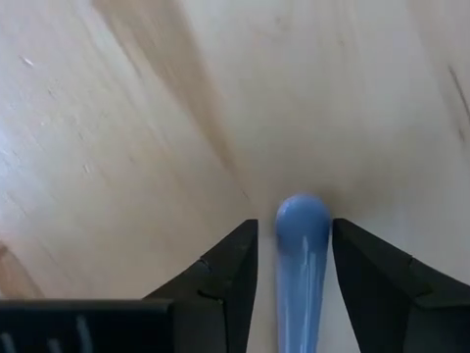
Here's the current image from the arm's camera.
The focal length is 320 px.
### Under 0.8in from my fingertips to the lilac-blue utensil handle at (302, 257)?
yes

